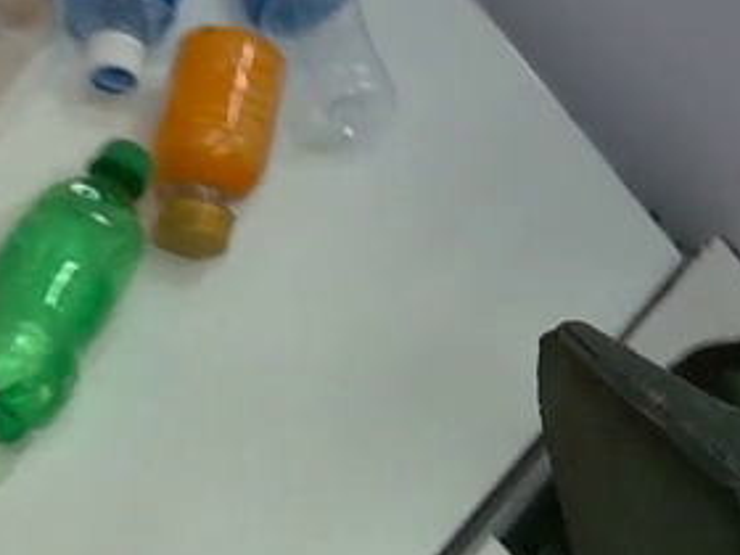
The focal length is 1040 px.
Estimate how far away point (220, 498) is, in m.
0.49
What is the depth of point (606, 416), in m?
0.12
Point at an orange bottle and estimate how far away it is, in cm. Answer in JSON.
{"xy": [228, 72], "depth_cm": 55.3}
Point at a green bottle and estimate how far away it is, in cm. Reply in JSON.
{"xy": [59, 273], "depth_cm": 45.0}
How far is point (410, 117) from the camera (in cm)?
71.4
